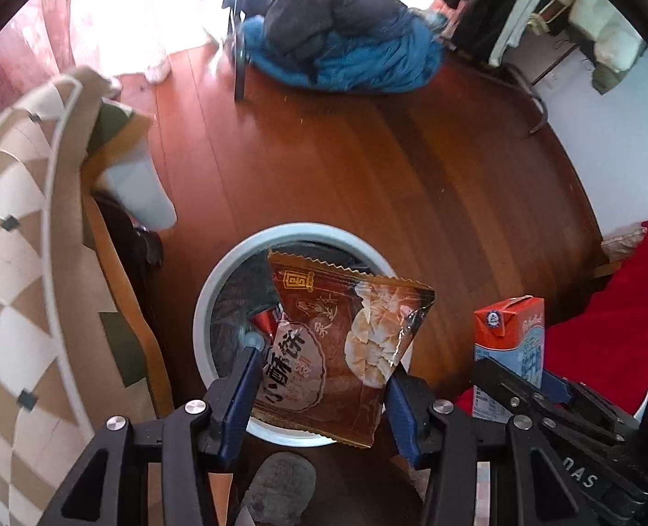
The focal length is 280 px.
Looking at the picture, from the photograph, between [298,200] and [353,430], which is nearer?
[353,430]

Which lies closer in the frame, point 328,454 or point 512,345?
point 512,345

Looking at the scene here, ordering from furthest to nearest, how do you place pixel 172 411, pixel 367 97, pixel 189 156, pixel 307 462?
1. pixel 367 97
2. pixel 189 156
3. pixel 307 462
4. pixel 172 411

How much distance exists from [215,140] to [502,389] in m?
0.72

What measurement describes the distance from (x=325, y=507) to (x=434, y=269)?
0.65 meters

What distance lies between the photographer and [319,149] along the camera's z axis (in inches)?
26.42

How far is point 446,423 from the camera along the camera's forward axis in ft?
0.21

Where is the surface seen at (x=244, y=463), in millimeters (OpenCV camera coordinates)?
(-165, 418, 459)

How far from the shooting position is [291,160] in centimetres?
64.7

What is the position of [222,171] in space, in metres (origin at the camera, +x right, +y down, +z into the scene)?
(-0.236, -0.217, 0.602)

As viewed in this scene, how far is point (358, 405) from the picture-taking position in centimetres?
9.1

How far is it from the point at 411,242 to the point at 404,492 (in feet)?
2.14

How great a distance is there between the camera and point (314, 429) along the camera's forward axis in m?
0.09

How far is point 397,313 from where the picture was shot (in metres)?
0.09

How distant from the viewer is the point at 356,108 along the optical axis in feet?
2.42

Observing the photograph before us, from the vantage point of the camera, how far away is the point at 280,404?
97 millimetres

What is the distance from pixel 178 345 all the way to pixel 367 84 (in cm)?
80.8

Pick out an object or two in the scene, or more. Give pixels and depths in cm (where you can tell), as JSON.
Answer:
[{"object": "checked beige-and-white cover", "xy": [5, 252]}, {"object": "reddish wooden floor", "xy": [361, 161], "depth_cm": 69.1}, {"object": "red cloth", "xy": [603, 335]}, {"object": "round bin", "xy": [206, 317], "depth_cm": 27.4}, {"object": "brown snack bag", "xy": [343, 348], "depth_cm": 9.4}]
